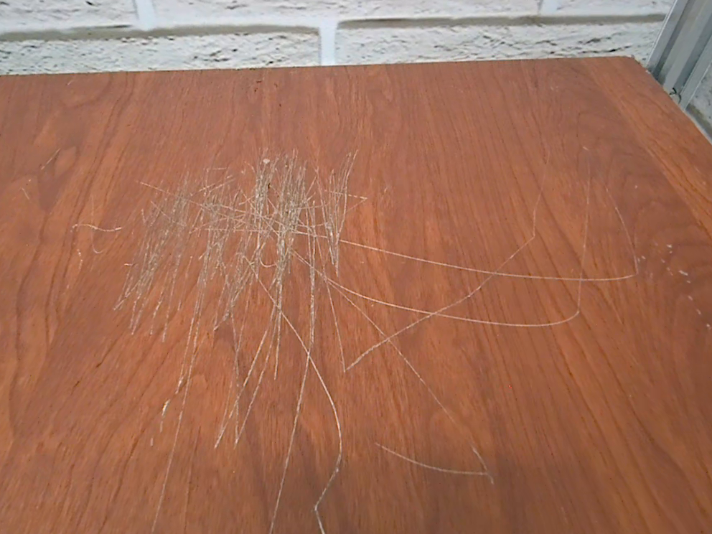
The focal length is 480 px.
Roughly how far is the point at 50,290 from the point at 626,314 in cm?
28.5

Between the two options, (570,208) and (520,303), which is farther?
(570,208)

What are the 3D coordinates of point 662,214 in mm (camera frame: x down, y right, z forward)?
(-26, 174, 291)

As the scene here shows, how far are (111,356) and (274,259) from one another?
9.1 cm

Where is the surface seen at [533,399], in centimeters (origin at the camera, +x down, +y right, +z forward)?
(5.3, 7.4, 20.5)

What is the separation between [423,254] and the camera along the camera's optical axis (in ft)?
0.860

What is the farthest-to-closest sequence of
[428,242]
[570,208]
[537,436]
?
[570,208], [428,242], [537,436]

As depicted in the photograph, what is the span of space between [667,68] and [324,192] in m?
0.313

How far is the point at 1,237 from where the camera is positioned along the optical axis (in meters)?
0.262

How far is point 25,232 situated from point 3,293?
0.044m

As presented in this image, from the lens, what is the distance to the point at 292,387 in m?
0.204

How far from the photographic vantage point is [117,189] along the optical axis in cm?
29.3

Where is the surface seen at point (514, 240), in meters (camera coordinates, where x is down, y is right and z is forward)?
(-0.012, 0.086, 0.273)

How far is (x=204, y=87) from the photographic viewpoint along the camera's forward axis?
0.371 metres

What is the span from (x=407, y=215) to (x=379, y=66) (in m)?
0.166

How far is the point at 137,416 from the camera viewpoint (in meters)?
0.191

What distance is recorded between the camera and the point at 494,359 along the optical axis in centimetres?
21.9

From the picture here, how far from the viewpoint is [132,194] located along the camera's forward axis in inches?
11.36

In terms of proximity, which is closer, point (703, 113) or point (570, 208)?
point (570, 208)

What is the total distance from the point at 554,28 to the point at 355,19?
0.162 meters

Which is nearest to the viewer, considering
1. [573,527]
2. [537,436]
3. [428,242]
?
[573,527]

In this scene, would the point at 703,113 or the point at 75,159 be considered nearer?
the point at 75,159

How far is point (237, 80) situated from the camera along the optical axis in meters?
0.381
